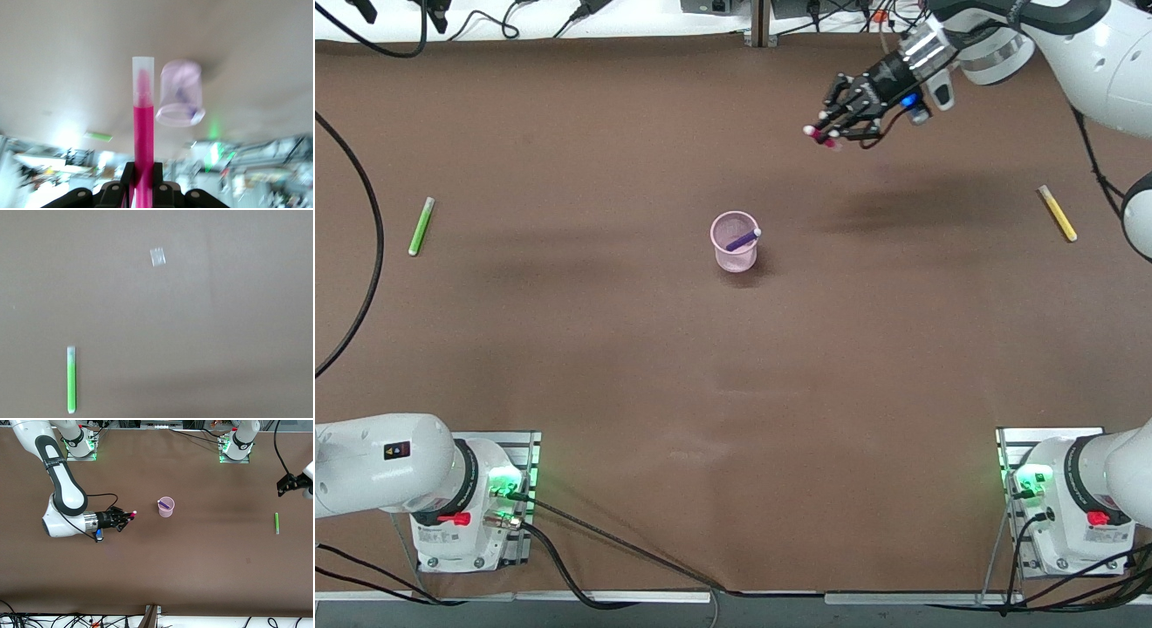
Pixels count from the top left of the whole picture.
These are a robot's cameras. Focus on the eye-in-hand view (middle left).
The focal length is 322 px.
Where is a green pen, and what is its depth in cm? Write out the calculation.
Pixel: (72, 379)
Opposite edges: (71, 345), (71, 413)
Size in pixels = 413 - 345 = 68 px
Actual size: about 13.7 cm
Distance from the camera = focal length * actual size / size in pixels = 322 * 13.7 / 68 = 64.9 cm
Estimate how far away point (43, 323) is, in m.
0.634
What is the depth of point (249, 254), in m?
0.581
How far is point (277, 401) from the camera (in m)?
0.599
